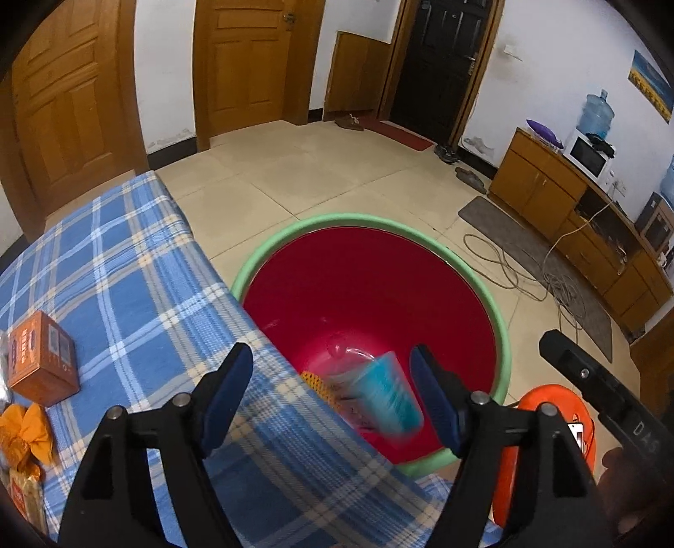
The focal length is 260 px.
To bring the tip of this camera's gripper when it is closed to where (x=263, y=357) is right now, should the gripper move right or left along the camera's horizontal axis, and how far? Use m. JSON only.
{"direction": "left", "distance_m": 0.042}

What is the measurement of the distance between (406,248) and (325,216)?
0.311 ft

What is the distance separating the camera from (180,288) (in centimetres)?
16.6

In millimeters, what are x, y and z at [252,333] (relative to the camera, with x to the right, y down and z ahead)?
(-51, 34, 155)

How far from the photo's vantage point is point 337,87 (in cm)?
183.7

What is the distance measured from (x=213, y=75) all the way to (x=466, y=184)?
1.99m

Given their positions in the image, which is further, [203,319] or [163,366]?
[203,319]

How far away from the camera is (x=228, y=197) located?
1142 mm

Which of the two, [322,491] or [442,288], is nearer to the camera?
[322,491]

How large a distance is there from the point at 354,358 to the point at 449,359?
0.19 meters

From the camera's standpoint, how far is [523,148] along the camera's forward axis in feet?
3.80

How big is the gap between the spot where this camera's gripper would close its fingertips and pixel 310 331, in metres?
0.27

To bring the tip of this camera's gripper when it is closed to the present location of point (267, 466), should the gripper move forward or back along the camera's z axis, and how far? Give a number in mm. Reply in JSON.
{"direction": "back", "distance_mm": 25}

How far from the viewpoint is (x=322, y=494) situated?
100 millimetres

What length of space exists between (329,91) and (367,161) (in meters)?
0.92

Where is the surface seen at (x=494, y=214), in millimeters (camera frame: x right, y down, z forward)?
(1046, -417, 1422)

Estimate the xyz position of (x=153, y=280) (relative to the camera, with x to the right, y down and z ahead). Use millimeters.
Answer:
(-140, 2, 165)

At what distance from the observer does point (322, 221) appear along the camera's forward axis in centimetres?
25.4

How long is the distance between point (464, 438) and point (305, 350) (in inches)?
14.38

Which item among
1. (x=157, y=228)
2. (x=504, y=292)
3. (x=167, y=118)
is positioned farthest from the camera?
(x=167, y=118)

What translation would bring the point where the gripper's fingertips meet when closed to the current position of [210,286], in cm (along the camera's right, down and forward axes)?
(-8.8, -2.9, 4.1)

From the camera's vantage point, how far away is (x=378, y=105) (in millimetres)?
2254

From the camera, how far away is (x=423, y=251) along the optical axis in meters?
0.27

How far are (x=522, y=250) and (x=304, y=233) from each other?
1.51 m

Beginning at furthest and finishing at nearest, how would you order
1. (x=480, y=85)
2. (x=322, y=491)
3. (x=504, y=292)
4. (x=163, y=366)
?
(x=480, y=85)
(x=504, y=292)
(x=163, y=366)
(x=322, y=491)

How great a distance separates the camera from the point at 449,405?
7.1 centimetres
